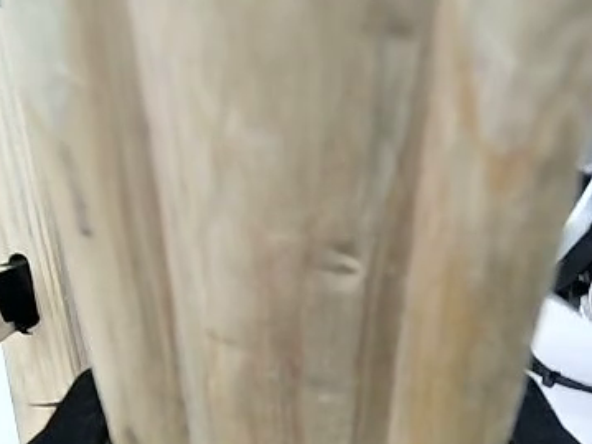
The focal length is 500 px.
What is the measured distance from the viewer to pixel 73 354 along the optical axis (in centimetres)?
22.9

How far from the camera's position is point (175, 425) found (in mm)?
55

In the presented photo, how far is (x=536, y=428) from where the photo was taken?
60 mm

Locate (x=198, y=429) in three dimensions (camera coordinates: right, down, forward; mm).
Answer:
(-11, 24, 55)

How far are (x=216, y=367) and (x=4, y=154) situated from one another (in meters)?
0.20

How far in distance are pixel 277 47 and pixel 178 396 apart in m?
0.04

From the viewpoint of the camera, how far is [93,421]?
6.3 centimetres

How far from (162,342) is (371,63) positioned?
0.04 metres

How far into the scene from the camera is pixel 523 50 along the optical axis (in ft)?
0.14

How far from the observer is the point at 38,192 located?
8.48 inches

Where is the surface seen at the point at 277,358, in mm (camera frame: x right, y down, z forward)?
(-2, 15, 52)

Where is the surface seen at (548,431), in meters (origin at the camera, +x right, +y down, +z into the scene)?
(0.032, 0.027, 0.060)

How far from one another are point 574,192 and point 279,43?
30mm

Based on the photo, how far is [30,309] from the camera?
219 millimetres

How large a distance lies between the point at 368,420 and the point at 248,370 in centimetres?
1.4

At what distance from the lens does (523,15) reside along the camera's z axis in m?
0.04

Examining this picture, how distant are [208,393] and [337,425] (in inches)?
0.58

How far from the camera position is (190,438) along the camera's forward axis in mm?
55
